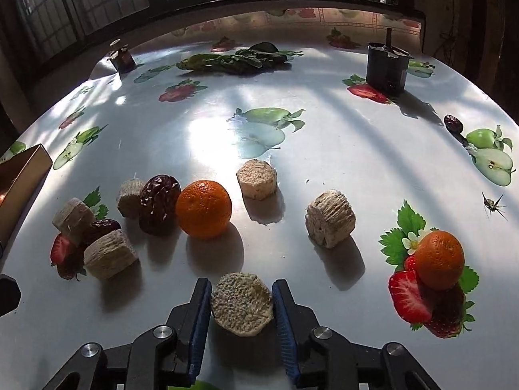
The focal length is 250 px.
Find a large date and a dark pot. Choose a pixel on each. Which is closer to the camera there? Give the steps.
Large date: pixel (158, 203), depth ≈ 15.6 cm
Dark pot: pixel (388, 65), depth ≈ 22.0 cm
Compare the depths: 15.6 < 22.0
Closer: large date
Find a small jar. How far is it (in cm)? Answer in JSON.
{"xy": [122, 59], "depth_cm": 50.1}
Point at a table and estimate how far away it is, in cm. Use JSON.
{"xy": [323, 138], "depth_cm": 20.1}
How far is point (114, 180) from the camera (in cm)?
21.4
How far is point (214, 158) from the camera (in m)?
0.205
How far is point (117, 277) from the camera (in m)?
0.150
